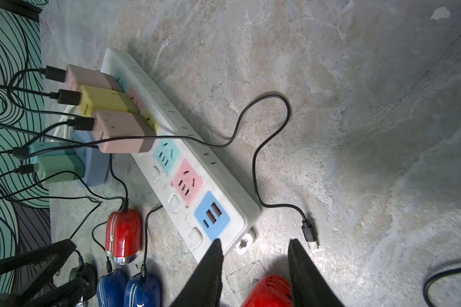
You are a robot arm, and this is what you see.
A graduated filter darkens the photo progressively toward its bottom edge. Which of the white power strip at <212, 210> or the pink adapter at <115, 123> gets darkened more? Answer in JSON.
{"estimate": "the white power strip"}

Sideways bump of the pink adapter at <115, 123> with the gripper: trailing edge is right or left, camera view? Answer in JSON.
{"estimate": "right"}

If the white power strip at <212, 210> were stacked directly on top of the pink adapter at <115, 123>, which way would the white power strip at <212, 210> have to shift sideways in the image: right or left? Answer in JSON.
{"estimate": "left"}

Working up from the photo's lower edge, would the pink adapter at <115, 123> be met later than the white power strip at <212, 210>? Answer in JSON.
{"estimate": "yes"}

